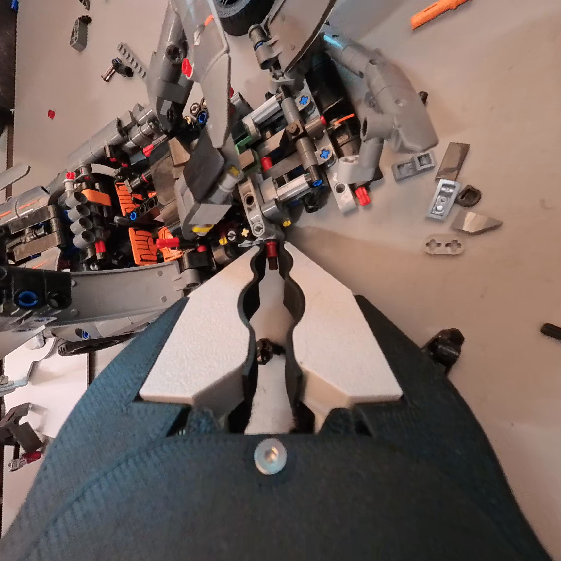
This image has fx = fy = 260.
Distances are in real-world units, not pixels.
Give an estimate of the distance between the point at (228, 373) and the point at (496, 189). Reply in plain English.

Roughly 12.8 cm.

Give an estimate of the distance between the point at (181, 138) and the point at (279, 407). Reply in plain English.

Roughly 15.6 cm.

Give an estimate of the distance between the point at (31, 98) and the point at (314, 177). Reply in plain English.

Roughly 39.5 cm.

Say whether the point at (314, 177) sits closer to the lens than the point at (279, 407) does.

Yep

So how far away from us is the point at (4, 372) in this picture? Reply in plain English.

Maybe 29.9 cm.

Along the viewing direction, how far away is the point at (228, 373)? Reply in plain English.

I'd estimate 6.8 cm.

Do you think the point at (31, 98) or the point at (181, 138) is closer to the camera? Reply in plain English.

The point at (181, 138) is closest.

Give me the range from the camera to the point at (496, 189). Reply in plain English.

Somewhere near 11.1 cm.

